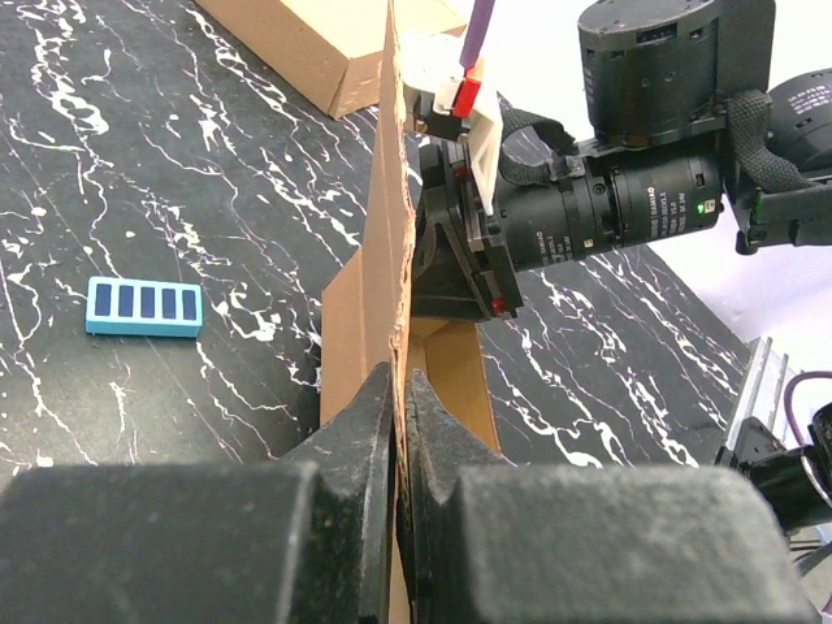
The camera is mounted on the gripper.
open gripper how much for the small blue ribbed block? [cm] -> Side to side, the width of the small blue ribbed block is about 3.1 cm.
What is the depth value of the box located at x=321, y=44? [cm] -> The range from the camera to the box located at x=321, y=44 is 44.7 cm.
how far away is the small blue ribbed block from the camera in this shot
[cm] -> The distance from the camera to the small blue ribbed block is 27.5 cm.
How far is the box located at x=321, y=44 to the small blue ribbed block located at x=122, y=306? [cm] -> The vector from the box located at x=321, y=44 to the small blue ribbed block located at x=122, y=306 has a length of 30.1 cm.
